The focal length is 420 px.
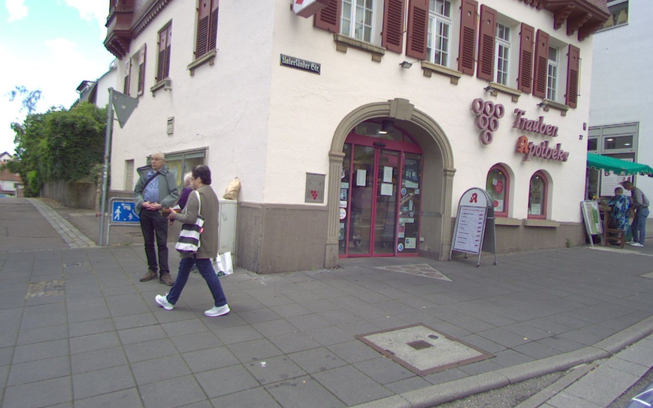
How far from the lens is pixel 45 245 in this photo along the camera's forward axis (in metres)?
8.21

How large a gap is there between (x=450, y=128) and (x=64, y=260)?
756 centimetres

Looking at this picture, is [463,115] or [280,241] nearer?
[280,241]

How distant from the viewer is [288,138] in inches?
262

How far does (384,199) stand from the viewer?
10.9m

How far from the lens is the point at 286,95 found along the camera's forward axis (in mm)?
6605

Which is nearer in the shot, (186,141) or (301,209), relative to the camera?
(301,209)

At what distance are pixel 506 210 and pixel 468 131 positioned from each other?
2.49 meters

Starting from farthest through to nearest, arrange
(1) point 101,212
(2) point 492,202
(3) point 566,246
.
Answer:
(3) point 566,246 → (2) point 492,202 → (1) point 101,212

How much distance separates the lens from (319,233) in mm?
6966

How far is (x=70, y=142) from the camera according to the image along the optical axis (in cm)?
1657

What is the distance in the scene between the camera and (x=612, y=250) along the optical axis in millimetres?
10381

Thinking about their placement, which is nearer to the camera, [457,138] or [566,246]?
[457,138]

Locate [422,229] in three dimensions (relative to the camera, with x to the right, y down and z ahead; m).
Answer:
(2.04, 0.52, 9.01)

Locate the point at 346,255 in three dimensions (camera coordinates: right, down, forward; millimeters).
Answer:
(371, 934, 8008)

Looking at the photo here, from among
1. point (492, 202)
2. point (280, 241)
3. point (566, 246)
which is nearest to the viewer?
point (280, 241)

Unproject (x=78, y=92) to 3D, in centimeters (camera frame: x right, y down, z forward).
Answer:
(-2378, -1029, 3905)

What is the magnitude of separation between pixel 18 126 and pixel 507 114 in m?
55.6

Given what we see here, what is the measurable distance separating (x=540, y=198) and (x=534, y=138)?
1635 millimetres

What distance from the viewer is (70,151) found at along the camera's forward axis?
16.7 metres

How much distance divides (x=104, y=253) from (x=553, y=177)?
34.1 feet

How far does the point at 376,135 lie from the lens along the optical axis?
33.7 feet

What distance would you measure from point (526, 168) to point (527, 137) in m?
0.72
